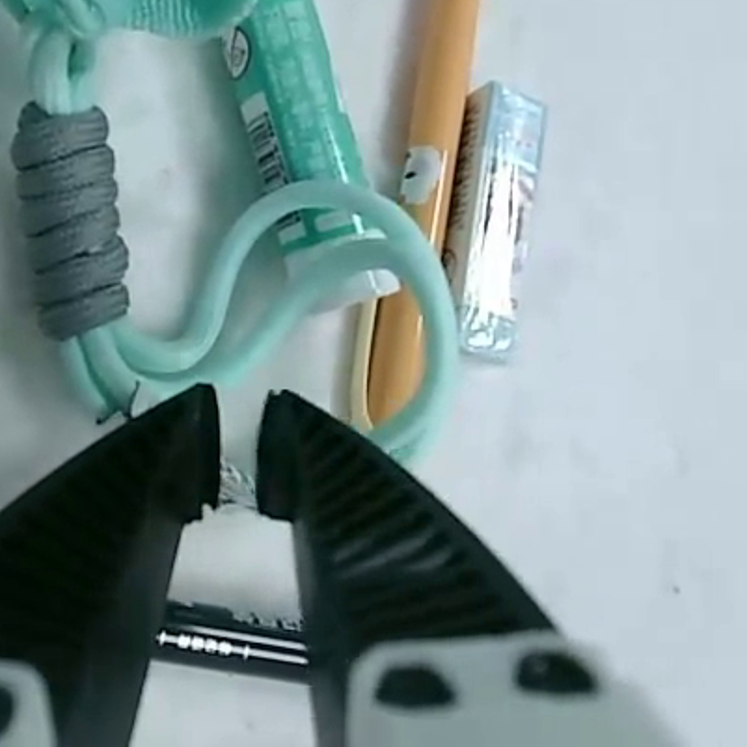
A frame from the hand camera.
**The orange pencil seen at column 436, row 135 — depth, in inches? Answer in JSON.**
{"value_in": 6.9}

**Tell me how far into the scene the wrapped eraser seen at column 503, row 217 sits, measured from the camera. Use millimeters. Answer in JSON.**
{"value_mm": 174}

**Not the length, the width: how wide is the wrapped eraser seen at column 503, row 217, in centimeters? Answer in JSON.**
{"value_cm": 1.6}

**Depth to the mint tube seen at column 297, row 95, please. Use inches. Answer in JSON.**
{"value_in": 5.9}

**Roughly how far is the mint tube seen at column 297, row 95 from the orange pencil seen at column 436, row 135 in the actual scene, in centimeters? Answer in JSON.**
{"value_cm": 4.0}

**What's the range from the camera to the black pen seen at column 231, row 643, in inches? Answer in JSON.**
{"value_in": 5.4}

